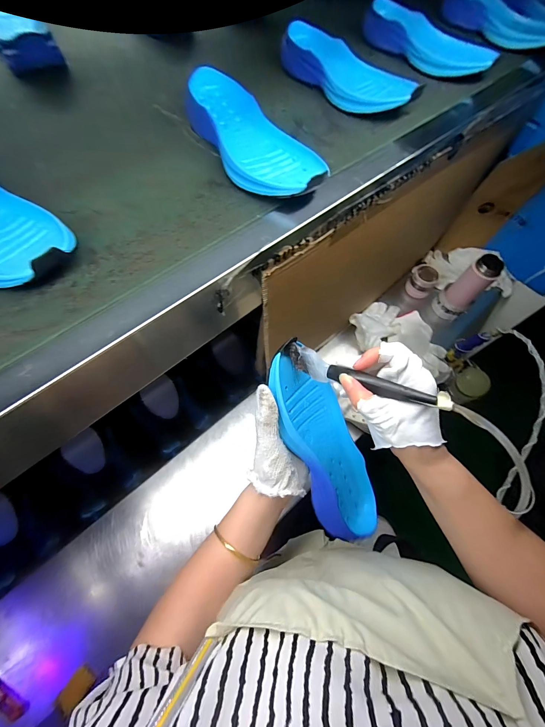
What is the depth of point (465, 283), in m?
0.69
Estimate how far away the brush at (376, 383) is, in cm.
28.9
